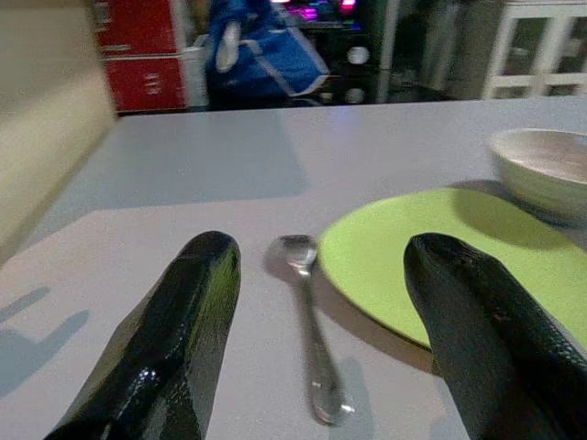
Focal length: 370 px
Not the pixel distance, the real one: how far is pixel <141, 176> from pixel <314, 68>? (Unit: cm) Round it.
About 56 cm apart.

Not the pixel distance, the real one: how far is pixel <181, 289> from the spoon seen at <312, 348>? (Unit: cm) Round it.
About 18 cm apart.

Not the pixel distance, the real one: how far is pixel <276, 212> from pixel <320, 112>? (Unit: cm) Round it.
About 42 cm apart.

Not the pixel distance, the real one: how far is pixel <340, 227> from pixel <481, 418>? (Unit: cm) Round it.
About 26 cm apart.

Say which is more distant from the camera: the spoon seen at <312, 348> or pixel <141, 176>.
That would be pixel <141, 176>.

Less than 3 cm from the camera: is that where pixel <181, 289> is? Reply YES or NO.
NO

